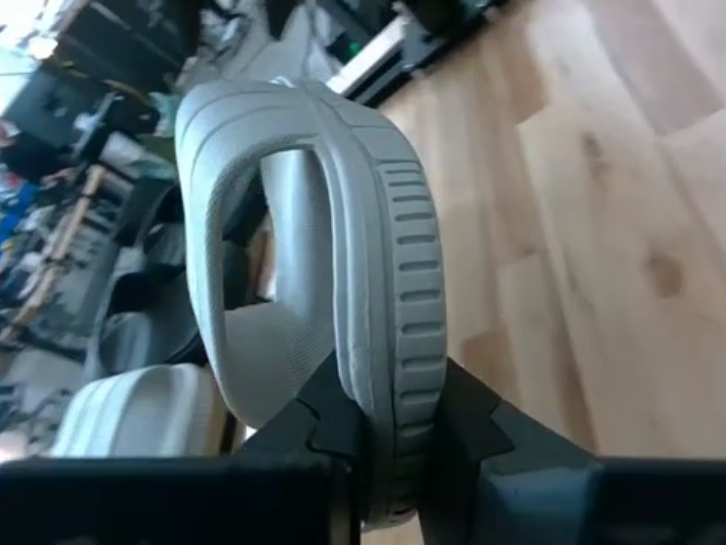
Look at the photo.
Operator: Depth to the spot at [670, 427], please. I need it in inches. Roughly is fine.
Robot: 11
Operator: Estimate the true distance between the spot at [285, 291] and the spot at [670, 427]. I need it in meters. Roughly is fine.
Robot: 0.23
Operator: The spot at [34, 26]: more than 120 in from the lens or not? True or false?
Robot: true
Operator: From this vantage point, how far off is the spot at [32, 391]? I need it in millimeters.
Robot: 3831
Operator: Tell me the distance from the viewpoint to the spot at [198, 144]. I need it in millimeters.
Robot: 103
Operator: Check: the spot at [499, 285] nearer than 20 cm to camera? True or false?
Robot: false
